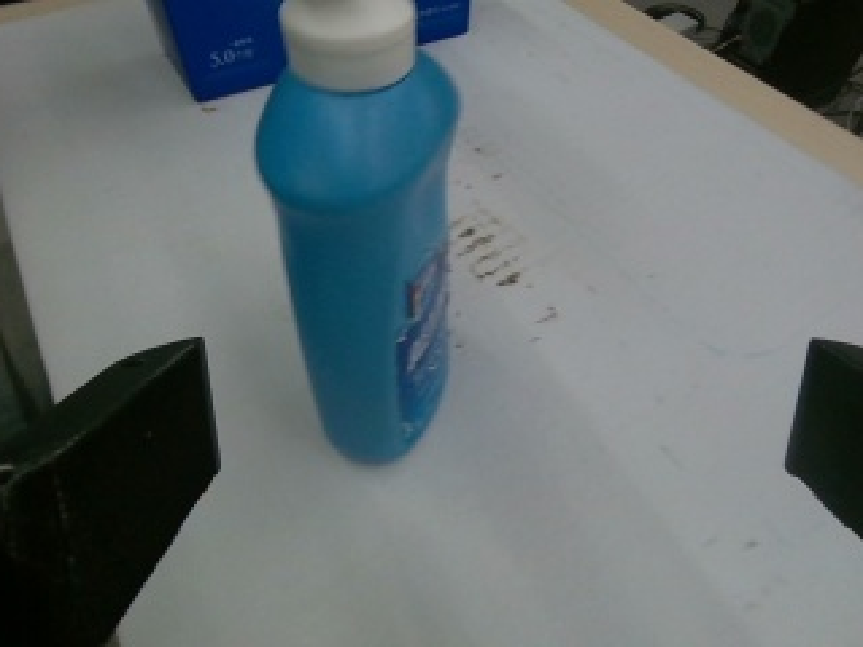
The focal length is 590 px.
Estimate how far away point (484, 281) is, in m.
0.340
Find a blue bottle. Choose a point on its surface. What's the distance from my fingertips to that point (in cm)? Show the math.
Where the fingertips would meet: at (493, 357), depth ≈ 11.2 cm
Blue bottle: at (365, 243), depth ≈ 16.5 cm
Ahead = object depth - fingertip depth = 16.5 - 11.2 = 5.3 cm
Right of the fingertips ≈ -3.2 cm
Down from the fingertips ≈ -2.9 cm
Total distance = √(ahead² + right² + down²) = √(5.3² + (-3.2)² + (-2.9)²) = 6.8 cm
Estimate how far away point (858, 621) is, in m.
0.232
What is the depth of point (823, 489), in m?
0.087
